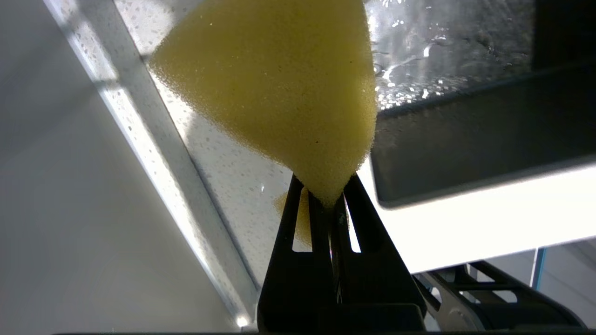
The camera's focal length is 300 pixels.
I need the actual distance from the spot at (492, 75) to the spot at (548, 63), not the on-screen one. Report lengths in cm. The 3D distance between the spot at (492, 75) and the spot at (548, 63) comes to 8.1 cm.
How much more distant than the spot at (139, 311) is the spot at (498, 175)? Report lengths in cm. Compared with the spot at (139, 311), the spot at (498, 175) is farther from the lens by 7.1 cm.
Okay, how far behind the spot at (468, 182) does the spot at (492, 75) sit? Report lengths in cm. Depth-wise, the spot at (492, 75) exceeds the spot at (468, 182) by 14.7 cm.
